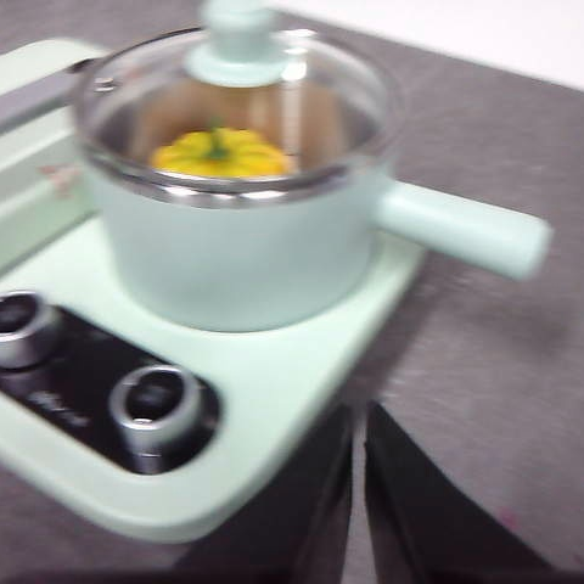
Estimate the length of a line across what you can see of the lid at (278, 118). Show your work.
True span ≈ 14.9 cm
Edge pixels: (76, 118), (398, 118)
Span in pixels = 398 - 76 = 322 px
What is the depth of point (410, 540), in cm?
7.2
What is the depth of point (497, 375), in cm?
34.3
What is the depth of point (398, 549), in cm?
8.1
